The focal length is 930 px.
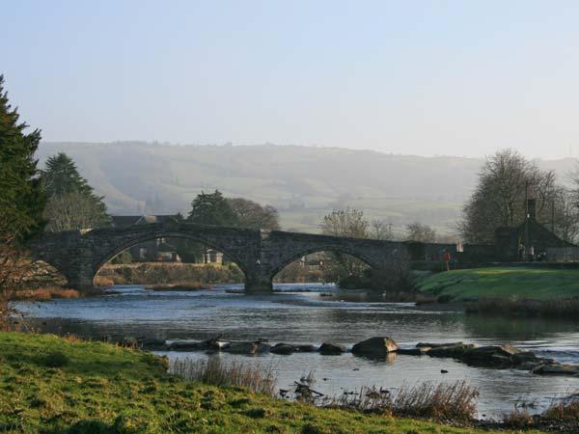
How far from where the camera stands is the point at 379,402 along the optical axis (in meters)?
20.9

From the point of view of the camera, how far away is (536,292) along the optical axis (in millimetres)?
54469

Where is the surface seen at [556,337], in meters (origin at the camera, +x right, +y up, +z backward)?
(10.74, -4.83, -37.41)

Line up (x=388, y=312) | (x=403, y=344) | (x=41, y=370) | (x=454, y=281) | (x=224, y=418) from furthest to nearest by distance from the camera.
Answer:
(x=454, y=281) → (x=388, y=312) → (x=403, y=344) → (x=41, y=370) → (x=224, y=418)

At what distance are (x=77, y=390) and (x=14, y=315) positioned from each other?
2684cm

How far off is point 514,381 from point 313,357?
26.4ft

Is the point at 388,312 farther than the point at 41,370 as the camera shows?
Yes

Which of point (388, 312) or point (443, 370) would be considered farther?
point (388, 312)

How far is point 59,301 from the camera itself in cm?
6975

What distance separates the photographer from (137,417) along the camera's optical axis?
15758 mm

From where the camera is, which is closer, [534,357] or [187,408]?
[187,408]

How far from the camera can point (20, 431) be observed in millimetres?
14195

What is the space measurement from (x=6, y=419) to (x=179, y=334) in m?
25.2

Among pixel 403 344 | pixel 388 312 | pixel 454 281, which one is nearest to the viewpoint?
pixel 403 344

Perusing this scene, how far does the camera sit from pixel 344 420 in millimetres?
17203

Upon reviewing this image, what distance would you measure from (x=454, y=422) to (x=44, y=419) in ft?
26.6

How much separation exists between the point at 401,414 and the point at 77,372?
760cm

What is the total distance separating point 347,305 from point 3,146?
25852mm

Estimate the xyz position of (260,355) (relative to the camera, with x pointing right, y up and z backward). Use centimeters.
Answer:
(-100, -471, -3159)

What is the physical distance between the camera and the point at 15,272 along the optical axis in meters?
29.1

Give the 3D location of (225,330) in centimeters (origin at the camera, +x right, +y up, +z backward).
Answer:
(-293, -518, -4250)

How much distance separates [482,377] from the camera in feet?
85.9

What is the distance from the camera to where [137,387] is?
19.9m
